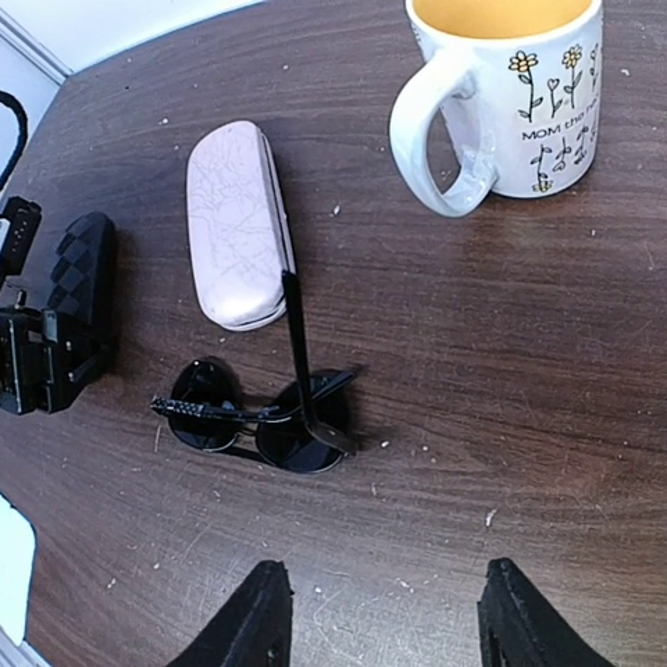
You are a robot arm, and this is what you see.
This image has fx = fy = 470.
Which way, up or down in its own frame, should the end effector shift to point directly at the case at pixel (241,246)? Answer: up
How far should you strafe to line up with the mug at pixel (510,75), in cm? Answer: right by 5.2 cm
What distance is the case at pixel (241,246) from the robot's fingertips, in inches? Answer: about 8.8 in
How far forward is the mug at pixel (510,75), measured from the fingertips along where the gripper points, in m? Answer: about 0.130 m
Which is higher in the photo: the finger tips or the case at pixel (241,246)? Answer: the case at pixel (241,246)
